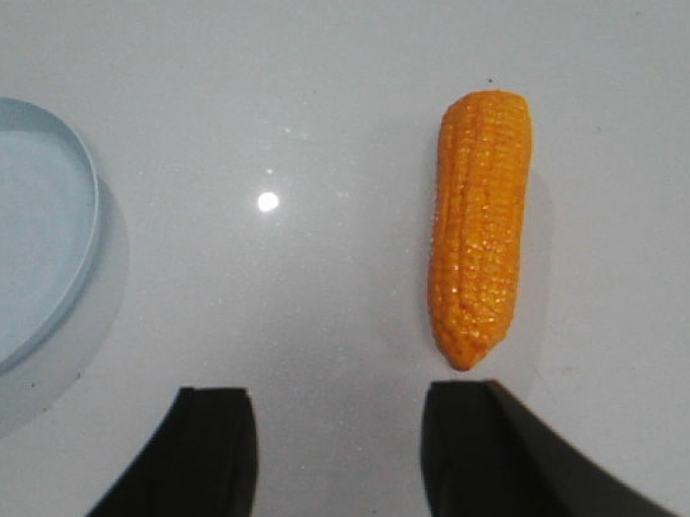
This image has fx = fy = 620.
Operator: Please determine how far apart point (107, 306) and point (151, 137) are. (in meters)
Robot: 0.106 m
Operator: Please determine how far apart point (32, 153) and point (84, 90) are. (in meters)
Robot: 0.052 m
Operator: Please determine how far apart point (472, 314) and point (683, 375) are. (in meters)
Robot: 0.098 m
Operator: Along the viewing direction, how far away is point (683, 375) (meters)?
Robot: 0.278 m
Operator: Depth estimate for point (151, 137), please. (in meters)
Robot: 0.364 m
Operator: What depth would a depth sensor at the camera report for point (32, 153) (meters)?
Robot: 0.368 m
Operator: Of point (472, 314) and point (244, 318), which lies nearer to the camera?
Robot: Point (472, 314)
